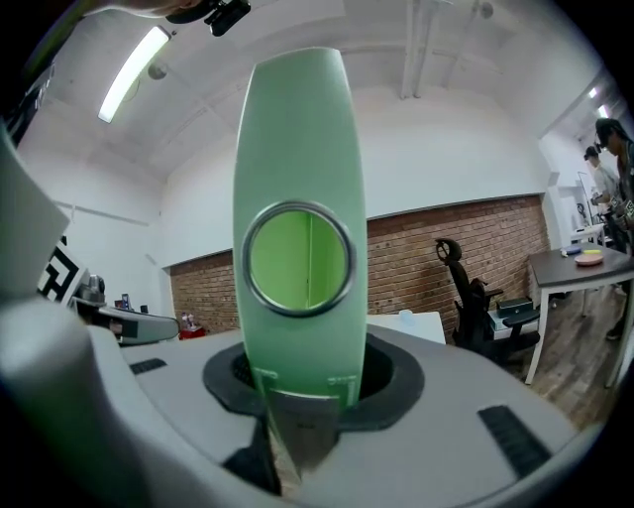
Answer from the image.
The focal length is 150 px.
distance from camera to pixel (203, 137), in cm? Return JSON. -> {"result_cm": 148.3}
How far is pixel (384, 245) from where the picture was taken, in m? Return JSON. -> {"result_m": 1.176}
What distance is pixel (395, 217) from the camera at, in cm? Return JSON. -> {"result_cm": 117.2}
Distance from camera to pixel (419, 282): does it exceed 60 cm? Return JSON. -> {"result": true}
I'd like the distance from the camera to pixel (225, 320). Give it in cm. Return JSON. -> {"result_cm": 146.8}
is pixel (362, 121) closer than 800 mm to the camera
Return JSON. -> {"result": false}
